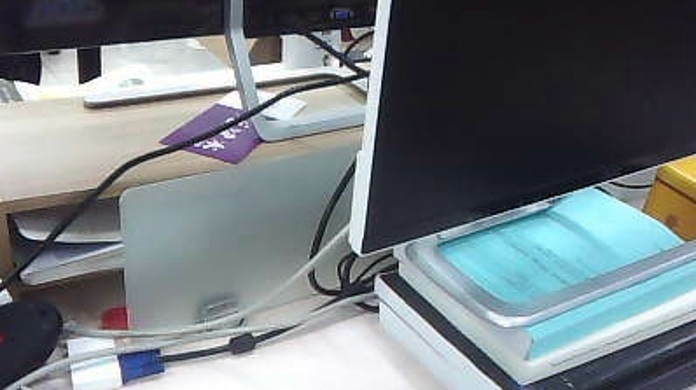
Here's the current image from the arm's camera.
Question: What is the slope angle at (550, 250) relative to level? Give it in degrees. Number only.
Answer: 1

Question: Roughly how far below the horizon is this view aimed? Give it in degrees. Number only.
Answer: 28

